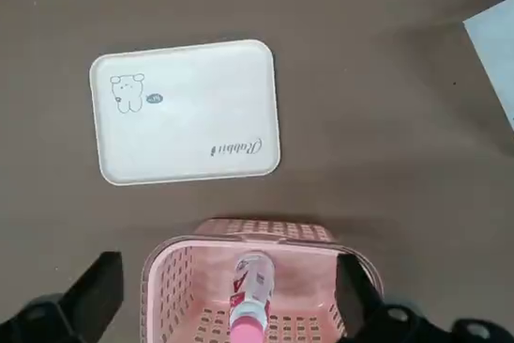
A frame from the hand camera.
Q1. Robot, how far forward along the gripper's axis is the bottle at column 254, row 271 from your fingertips?
A1. 35.6 cm

Q2. How far am I from the cap at column 246, row 328, measured at the fingertips?
A2. 31.2 cm

Q3. To get my fingers lined up with the bottle at column 254, row 271, which way and how far do I move sideways?
A3. 0.7 cm to the right

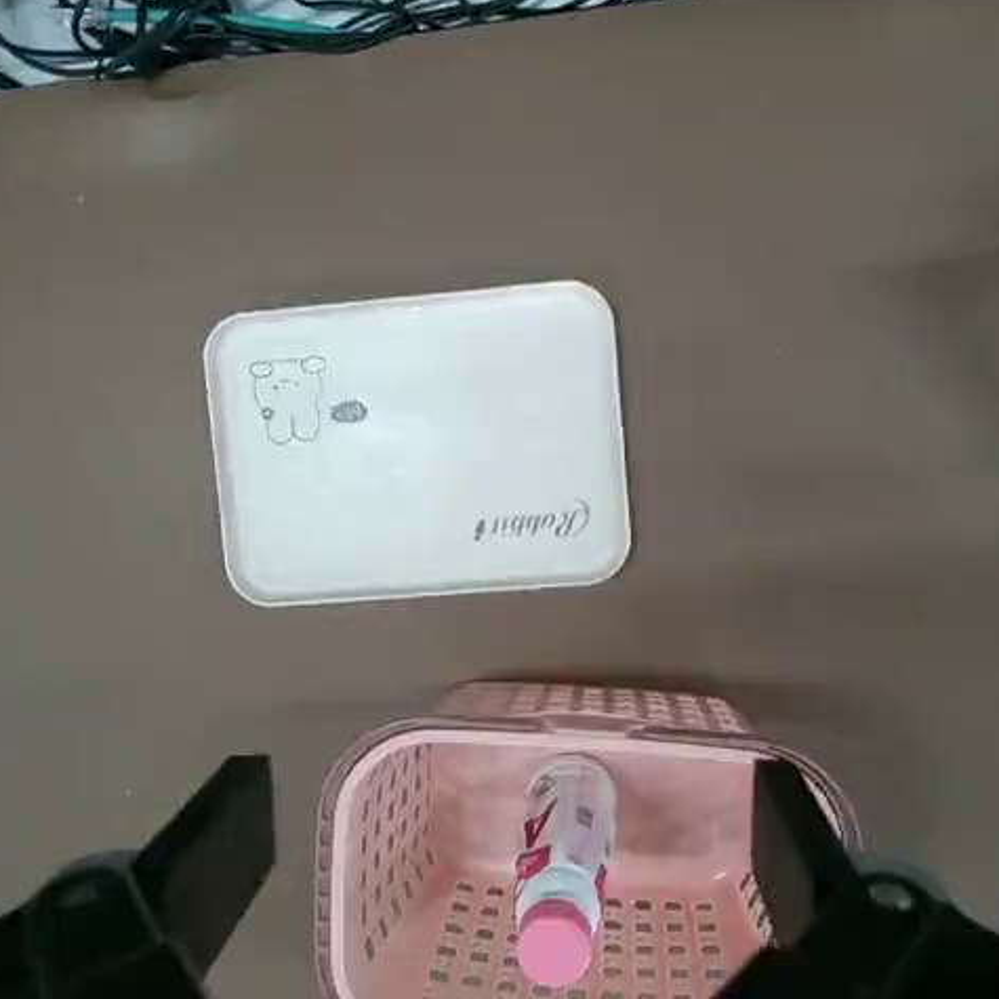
Q4. Robot, how far forward along the gripper's axis is the cap at column 554, row 945 from your fingertips?
A4. 23.8 cm

Q5. How far am I from the bottle at column 568, row 814, measured at the fingertips?
A5. 38.2 cm

